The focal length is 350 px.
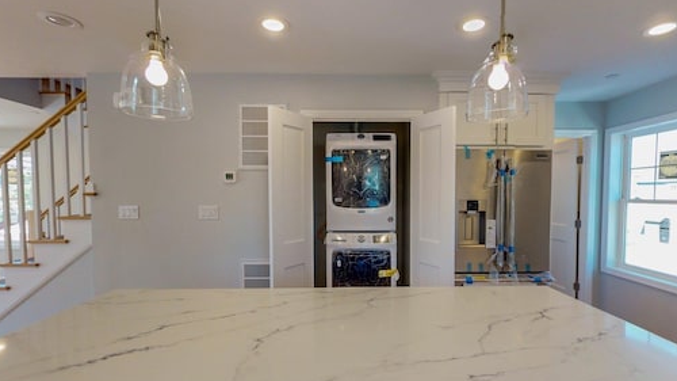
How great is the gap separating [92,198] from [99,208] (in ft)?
0.31

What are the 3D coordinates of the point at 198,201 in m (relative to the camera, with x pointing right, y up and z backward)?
(-1.14, -0.10, -2.90)

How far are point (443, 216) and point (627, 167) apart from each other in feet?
7.02

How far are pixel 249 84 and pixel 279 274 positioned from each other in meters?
1.53

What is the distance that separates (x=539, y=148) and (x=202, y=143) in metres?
2.74

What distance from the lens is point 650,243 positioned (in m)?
2.96

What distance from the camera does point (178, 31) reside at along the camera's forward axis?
83.6 inches

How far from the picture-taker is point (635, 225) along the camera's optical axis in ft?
10.2

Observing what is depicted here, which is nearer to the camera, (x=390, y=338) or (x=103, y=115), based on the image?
(x=390, y=338)

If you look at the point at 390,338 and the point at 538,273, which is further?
the point at 538,273

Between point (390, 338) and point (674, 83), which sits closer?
point (390, 338)

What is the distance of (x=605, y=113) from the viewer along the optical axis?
3.37 m

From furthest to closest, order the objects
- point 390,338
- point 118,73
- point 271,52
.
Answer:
1. point 118,73
2. point 271,52
3. point 390,338

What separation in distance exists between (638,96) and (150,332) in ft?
13.1

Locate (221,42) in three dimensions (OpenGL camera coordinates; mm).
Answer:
(-729, 921, -2266)

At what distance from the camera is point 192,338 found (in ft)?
3.24

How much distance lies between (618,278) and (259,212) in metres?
3.41

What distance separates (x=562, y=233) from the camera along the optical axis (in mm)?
3584

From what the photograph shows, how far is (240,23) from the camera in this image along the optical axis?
6.61 ft

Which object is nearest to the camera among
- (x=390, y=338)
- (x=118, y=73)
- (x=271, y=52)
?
(x=390, y=338)

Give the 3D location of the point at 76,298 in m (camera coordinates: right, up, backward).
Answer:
(-2.23, -0.94, -3.04)

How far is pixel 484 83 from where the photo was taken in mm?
1389

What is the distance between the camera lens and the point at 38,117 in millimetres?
4433
